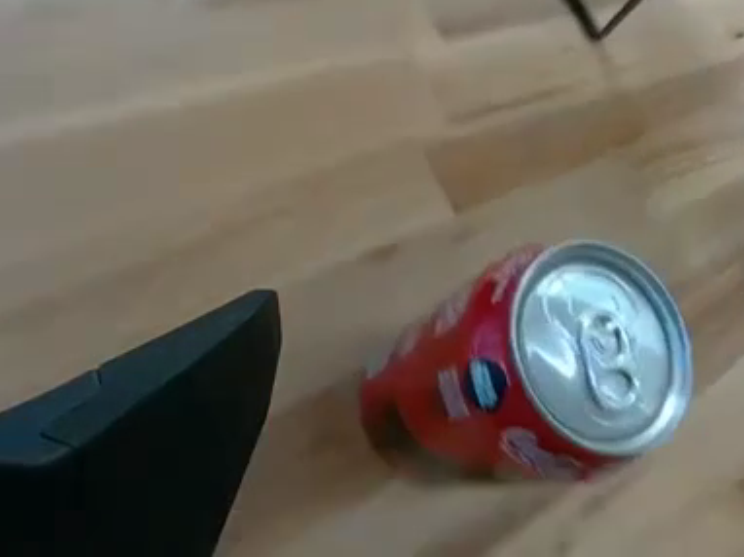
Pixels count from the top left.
Teleop check: in the wrist view, should I jog up or down to line up with the can at [526, 388], and how far?
(A) 3.5 cm up (B) 3.5 cm down
Answer: B
Which way, and how far, should the hand shift sideways to be centered on the can at [526, 388]?
Answer: 0.5 cm to the right
Would the hand remain short of the can at [526, 388] following a 6 cm forward move along its axis?
(A) No (B) Yes
Answer: A
